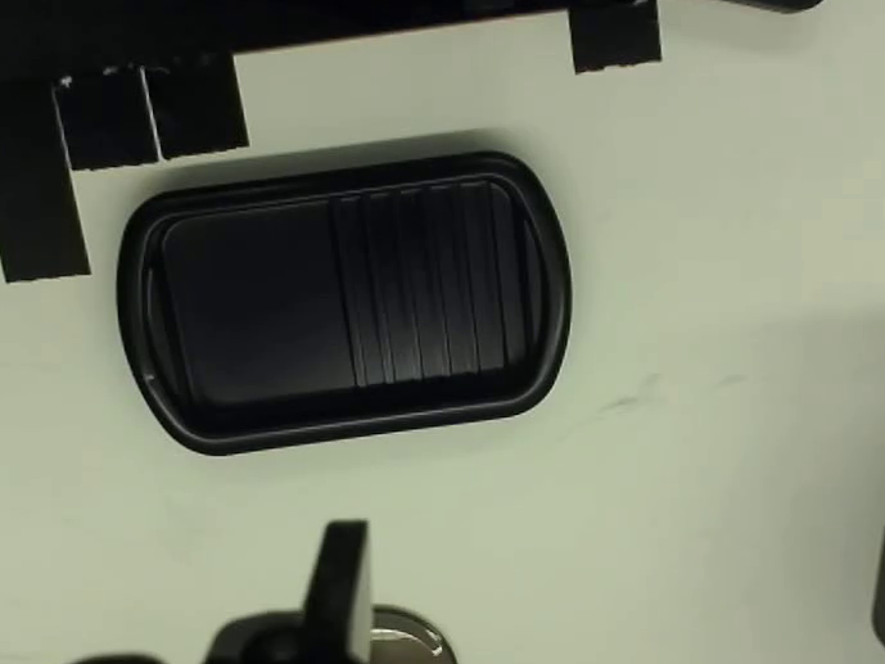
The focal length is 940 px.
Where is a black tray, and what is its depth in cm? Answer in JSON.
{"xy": [343, 298], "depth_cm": 55.1}
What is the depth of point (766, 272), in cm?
57.1
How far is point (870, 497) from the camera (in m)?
0.622
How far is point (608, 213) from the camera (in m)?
0.554
